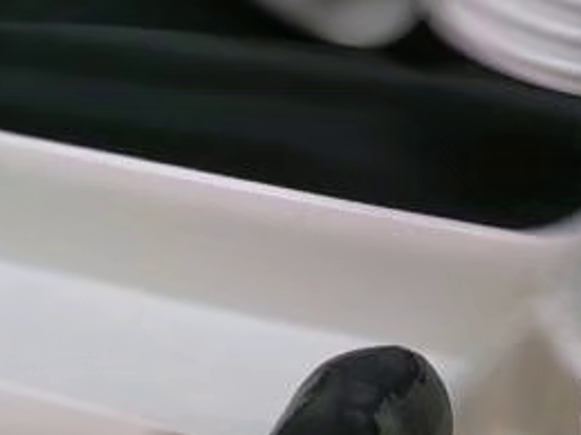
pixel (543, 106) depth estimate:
23.0 centimetres
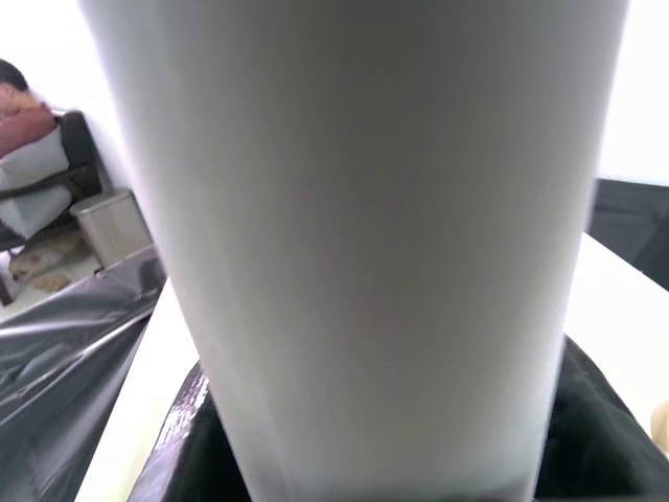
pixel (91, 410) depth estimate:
30.7 centimetres
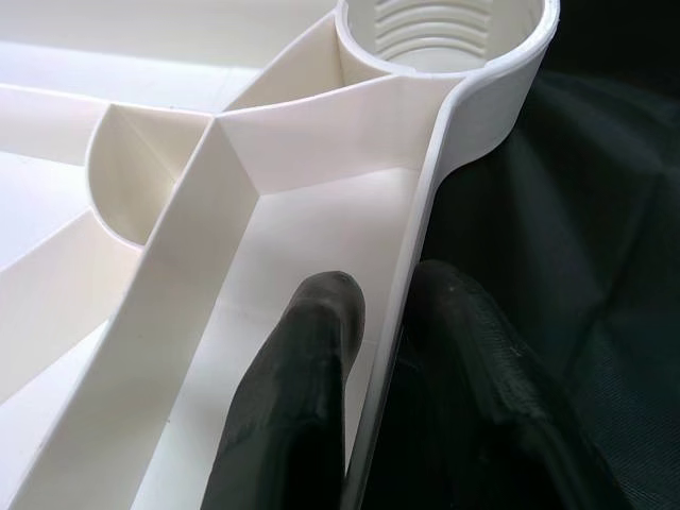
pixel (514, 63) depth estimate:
10.3 centimetres
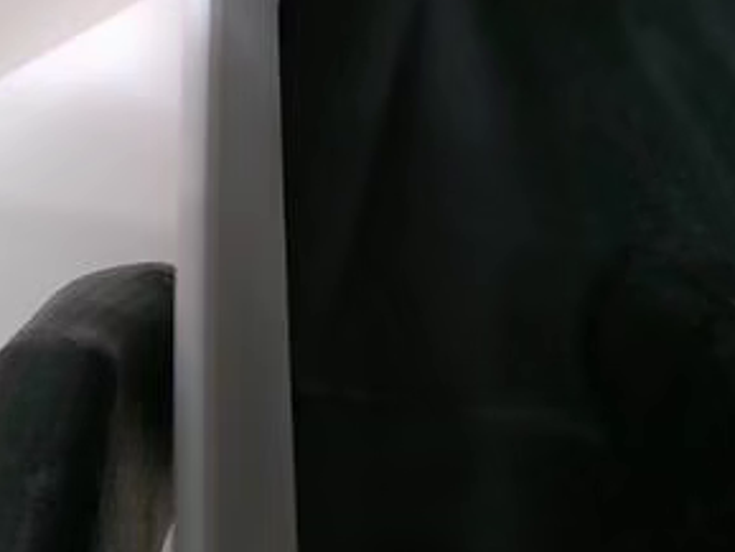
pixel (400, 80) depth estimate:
11.8 centimetres
